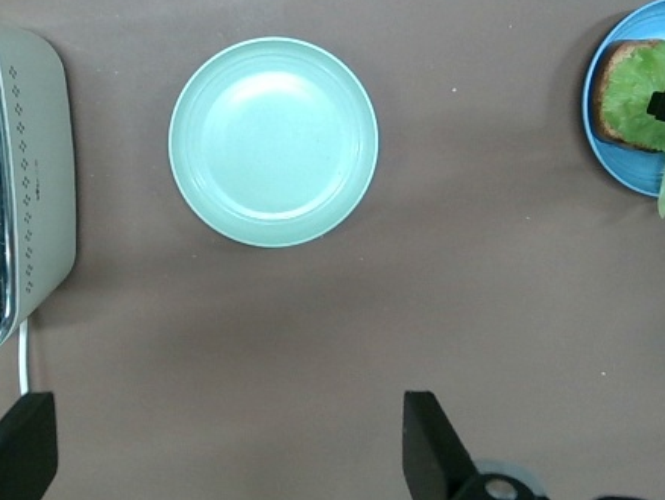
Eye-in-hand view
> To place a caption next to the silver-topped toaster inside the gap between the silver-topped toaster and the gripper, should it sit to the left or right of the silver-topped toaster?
Right.
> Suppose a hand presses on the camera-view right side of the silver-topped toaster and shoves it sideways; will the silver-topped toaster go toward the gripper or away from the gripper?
Away from the gripper.
